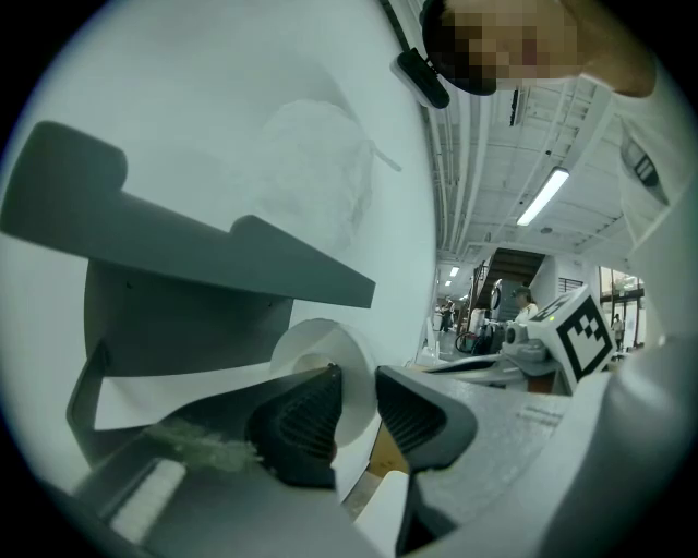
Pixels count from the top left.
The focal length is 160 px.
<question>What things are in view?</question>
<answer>A white roll, a dark grey holder, black gripper fingers, a cube with a black-and-white marker, a staircase, ceiling lights and some people are in view.</answer>
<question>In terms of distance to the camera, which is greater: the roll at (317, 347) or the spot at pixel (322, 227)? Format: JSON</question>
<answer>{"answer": "spot at pixel (322, 227)"}</answer>
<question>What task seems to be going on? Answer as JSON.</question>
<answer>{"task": "handling a white roll near a wall holder"}</answer>
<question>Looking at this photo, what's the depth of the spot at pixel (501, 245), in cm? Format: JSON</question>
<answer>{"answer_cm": 260}</answer>
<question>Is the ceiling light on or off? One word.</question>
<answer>On</answer>
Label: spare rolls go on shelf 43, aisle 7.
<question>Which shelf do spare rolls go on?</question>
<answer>Spare rolls go on shelf 43.</answer>
